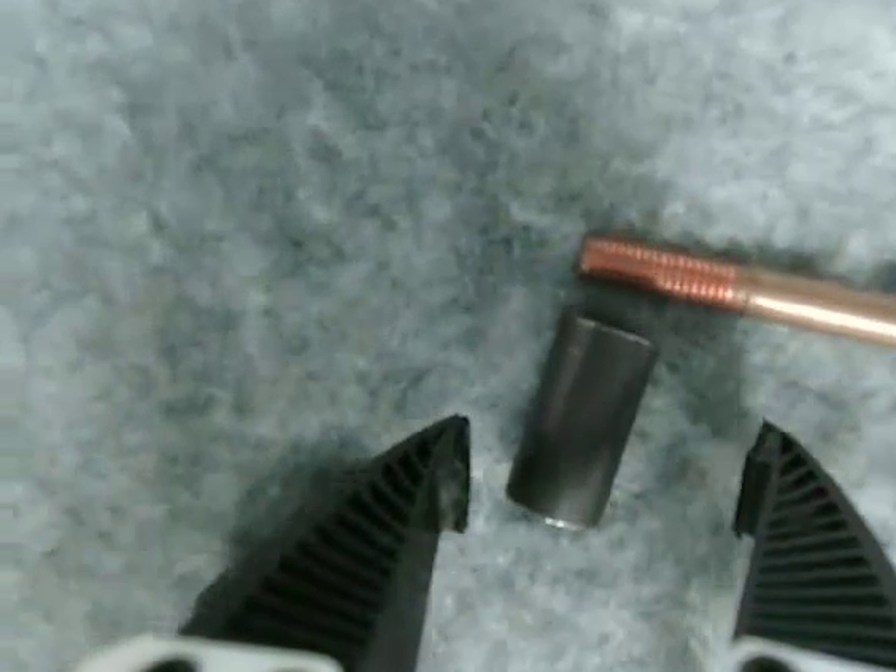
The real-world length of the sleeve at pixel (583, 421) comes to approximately 35 millimetres.
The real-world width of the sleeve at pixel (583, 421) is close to 18 millimetres.
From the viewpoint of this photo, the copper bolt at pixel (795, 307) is 124 millimetres away.
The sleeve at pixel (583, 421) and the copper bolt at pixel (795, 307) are 42 millimetres apart.
